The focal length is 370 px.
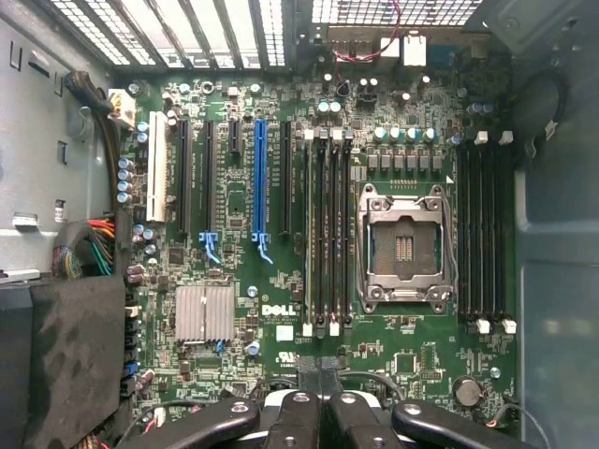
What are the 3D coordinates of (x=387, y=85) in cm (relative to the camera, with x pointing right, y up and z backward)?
(7.4, 11.9, -30.5)

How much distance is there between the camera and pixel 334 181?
299 mm

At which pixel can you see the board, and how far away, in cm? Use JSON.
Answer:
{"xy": [281, 317], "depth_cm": 29.6}

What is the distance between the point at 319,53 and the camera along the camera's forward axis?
30.0 centimetres

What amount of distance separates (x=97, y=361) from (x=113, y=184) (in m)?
0.138

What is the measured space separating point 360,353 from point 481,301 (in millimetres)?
105

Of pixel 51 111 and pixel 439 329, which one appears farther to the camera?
pixel 439 329

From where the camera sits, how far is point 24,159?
20.8cm

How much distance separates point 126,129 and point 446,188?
267 mm

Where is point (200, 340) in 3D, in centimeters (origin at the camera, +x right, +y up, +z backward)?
(-7.7, -8.8, -28.8)

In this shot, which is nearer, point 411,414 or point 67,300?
point 411,414

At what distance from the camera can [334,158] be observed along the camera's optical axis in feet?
0.981

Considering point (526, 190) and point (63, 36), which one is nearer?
point (63, 36)

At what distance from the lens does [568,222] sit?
0.805 feet

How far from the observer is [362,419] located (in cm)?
8.6

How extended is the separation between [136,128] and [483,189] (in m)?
0.289

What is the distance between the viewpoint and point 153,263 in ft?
0.976

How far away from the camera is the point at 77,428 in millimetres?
218
